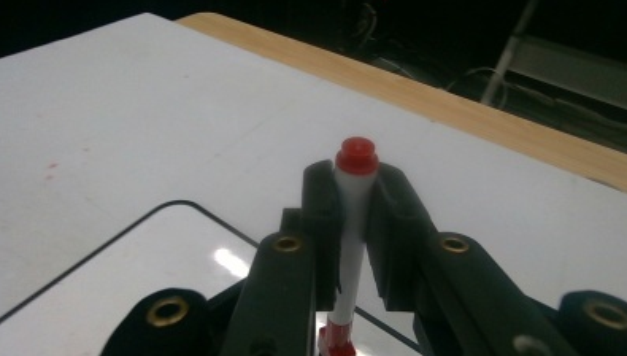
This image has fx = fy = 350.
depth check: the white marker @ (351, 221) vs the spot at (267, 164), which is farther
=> spot at (267, 164)
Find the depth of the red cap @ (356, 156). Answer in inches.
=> 3.5
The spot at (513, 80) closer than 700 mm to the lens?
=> No.
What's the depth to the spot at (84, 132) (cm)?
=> 27.6
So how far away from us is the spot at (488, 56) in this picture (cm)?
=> 142.9
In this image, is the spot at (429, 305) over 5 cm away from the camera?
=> Yes.
